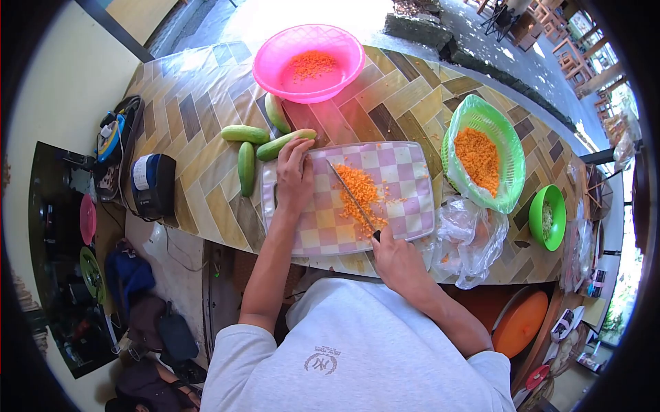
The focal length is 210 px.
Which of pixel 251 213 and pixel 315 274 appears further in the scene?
pixel 315 274

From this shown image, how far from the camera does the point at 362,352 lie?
8.61 inches

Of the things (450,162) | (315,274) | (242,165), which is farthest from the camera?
(315,274)

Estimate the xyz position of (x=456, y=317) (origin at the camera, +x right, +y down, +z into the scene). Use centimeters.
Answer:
(20.8, 18.8, 25.5)

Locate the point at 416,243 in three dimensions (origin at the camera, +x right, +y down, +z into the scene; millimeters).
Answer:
(193, 93, 428)

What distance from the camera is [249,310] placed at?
338mm

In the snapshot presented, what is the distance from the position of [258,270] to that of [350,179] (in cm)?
25.5

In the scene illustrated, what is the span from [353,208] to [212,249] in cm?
56.7

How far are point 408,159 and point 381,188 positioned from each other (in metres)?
0.088

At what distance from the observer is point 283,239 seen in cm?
37.9

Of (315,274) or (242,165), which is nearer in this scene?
(242,165)

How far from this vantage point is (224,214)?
444mm

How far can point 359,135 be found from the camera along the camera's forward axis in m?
0.451

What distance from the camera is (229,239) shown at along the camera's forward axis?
1.438ft

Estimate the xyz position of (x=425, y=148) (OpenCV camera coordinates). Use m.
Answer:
(0.230, -0.121, 0.450)

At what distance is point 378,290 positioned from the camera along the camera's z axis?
394 millimetres

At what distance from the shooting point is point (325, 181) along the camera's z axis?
0.431 meters

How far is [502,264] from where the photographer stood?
0.429 meters

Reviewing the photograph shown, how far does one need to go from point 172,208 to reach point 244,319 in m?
0.343

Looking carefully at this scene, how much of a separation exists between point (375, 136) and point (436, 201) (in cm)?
20.3

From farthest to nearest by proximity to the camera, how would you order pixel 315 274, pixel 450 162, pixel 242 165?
pixel 315 274 → pixel 242 165 → pixel 450 162

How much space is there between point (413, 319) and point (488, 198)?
255 mm

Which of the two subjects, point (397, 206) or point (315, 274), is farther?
point (315, 274)
